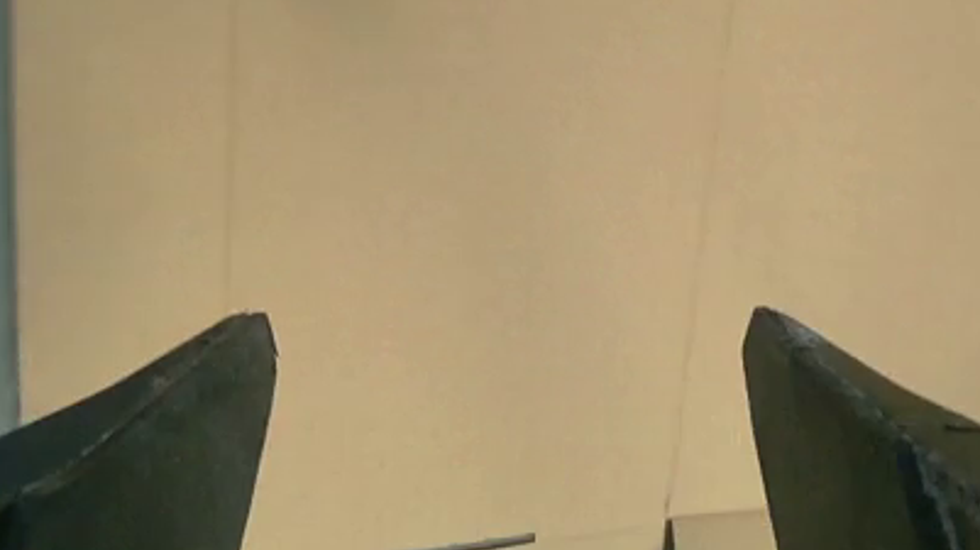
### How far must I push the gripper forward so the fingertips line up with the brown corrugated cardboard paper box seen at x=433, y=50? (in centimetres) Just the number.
16.0

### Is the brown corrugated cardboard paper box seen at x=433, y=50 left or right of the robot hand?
left

